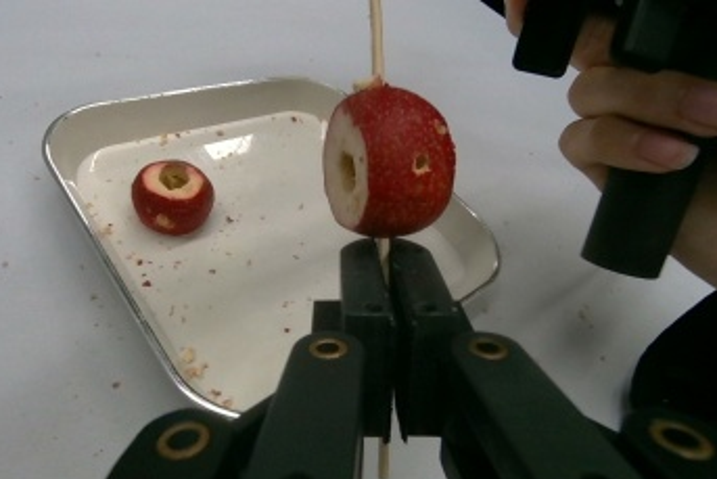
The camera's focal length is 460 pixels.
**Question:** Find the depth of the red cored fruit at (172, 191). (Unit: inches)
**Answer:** Depth: 6.5 inches.

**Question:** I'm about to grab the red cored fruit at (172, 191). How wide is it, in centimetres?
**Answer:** Best guess: 2.8 centimetres.

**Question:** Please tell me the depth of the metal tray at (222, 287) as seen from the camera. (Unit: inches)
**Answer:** Around 6.5 inches.

